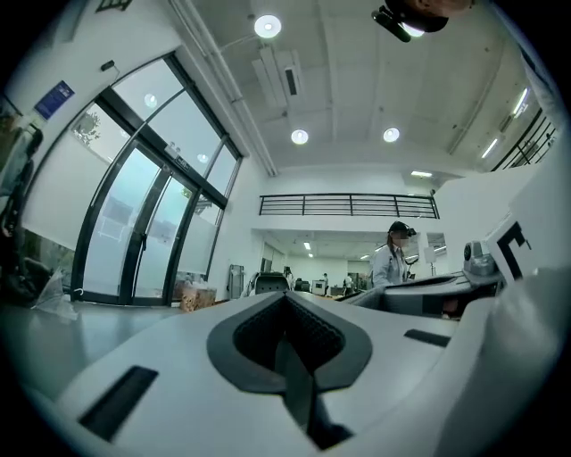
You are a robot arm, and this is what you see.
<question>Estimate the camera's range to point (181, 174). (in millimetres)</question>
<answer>2146 millimetres</answer>
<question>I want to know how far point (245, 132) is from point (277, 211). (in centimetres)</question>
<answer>273.4 centimetres</answer>
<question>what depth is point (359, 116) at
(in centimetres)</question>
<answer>329.1 centimetres</answer>
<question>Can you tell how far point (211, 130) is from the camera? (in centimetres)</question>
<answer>276.7 centimetres</answer>
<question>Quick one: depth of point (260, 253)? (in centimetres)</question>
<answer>506.8 centimetres</answer>
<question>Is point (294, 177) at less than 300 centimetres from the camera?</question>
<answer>no</answer>
